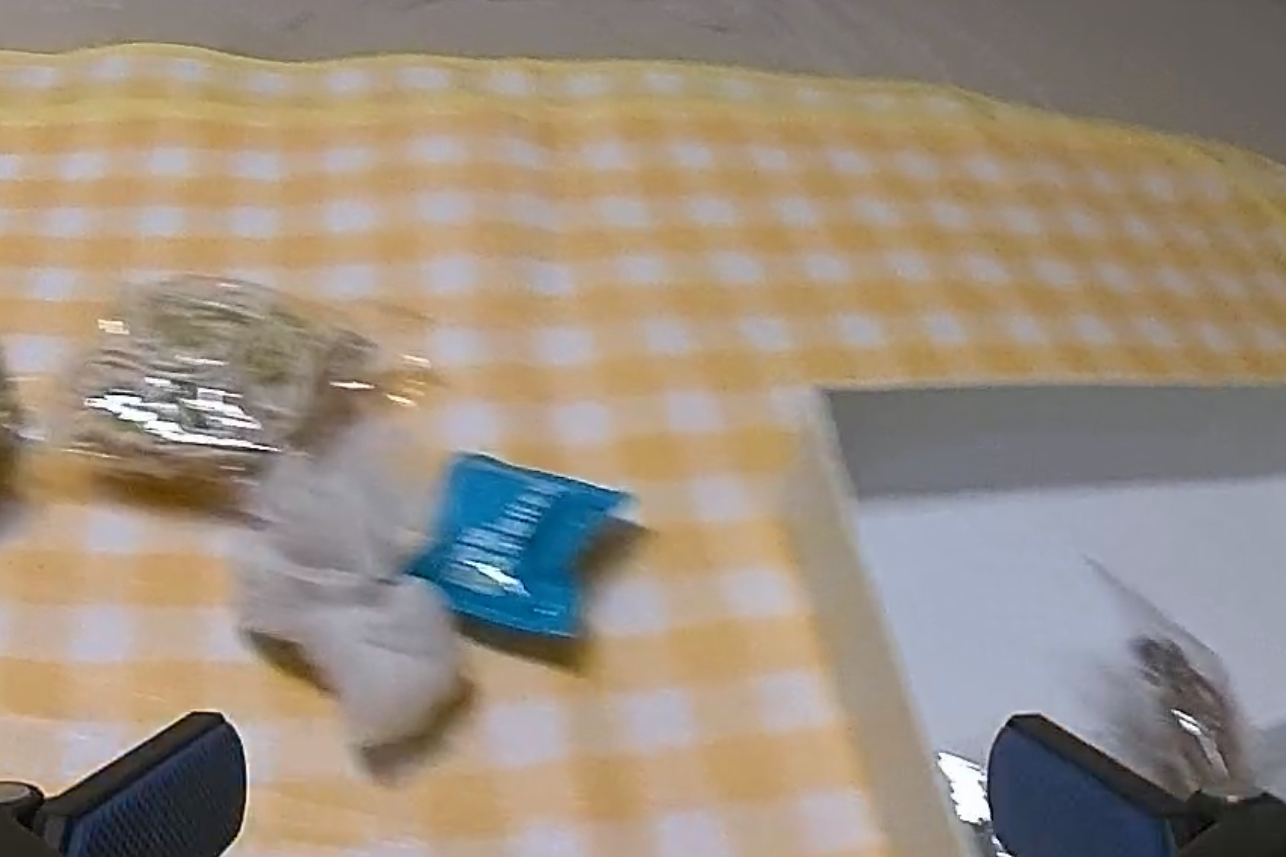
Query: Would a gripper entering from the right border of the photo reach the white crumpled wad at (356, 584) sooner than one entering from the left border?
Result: no
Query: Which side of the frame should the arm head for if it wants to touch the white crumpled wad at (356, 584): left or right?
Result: left
